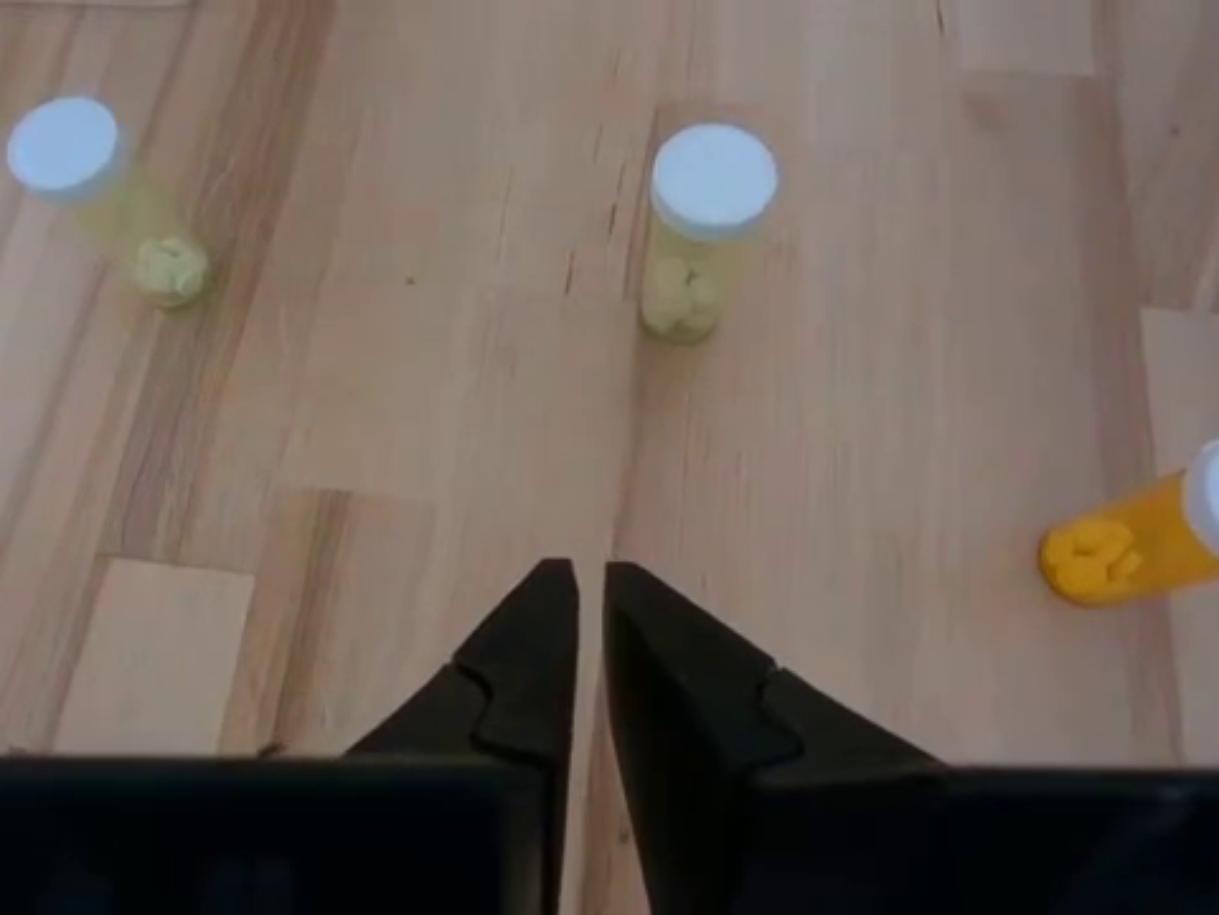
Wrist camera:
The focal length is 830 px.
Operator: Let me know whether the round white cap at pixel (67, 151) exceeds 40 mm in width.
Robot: No.
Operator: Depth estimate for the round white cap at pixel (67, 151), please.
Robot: 188 mm.
